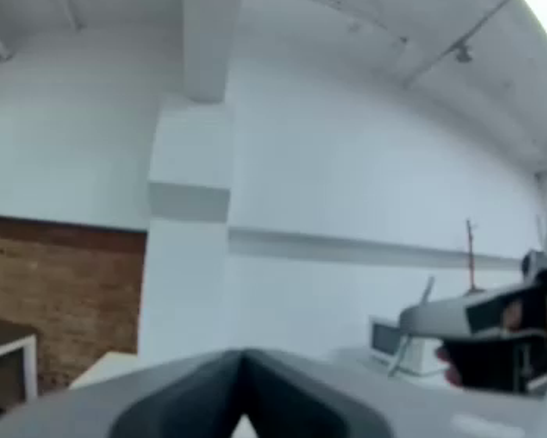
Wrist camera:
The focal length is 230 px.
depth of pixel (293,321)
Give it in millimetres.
Roughly 1396 mm.
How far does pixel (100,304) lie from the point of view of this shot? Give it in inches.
It's 41.8 in away.
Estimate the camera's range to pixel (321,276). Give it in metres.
Somewhere near 1.526 m.
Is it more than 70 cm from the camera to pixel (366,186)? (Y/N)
Y.
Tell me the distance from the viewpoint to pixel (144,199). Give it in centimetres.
Roughly 116.0 cm from the viewpoint.
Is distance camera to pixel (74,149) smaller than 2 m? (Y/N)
Y.
